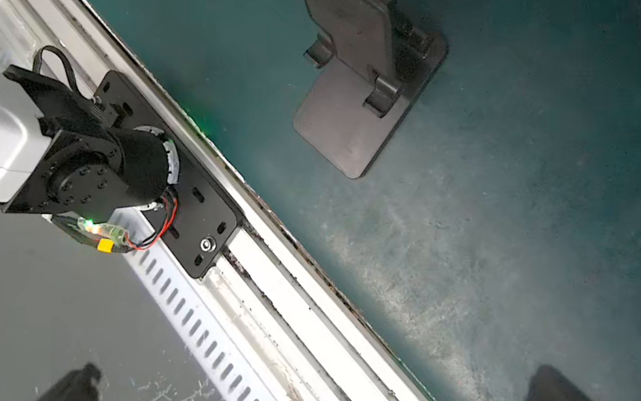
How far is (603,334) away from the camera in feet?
0.97

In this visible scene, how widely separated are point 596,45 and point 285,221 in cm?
24.4

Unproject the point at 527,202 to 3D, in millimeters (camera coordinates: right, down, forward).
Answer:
(135, -1, 306)

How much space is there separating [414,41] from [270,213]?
0.17m

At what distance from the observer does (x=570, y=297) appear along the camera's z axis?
0.30 meters

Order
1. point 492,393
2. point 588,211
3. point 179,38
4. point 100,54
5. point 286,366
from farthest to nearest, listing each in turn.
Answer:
point 100,54
point 179,38
point 286,366
point 492,393
point 588,211

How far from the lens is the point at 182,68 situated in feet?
1.34

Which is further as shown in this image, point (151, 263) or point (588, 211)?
point (151, 263)

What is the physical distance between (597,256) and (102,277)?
1.358 ft

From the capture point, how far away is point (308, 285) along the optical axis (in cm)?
36.9

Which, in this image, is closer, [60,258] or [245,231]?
[245,231]

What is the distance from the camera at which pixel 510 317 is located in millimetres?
316

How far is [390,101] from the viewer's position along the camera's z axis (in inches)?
11.55

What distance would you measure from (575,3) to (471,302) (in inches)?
7.64

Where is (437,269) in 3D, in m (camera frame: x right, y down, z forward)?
(0.081, 0.042, 0.331)

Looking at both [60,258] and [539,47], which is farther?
[60,258]

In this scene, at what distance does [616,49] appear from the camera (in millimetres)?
280

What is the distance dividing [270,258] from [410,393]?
5.37 inches

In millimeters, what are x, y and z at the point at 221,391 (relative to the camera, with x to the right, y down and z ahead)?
(-83, 145, 402)

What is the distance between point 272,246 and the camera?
37.9 cm

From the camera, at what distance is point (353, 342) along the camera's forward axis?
0.36m

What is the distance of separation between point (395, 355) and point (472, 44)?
0.21 m

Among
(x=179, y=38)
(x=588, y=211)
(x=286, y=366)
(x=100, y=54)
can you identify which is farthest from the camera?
(x=100, y=54)
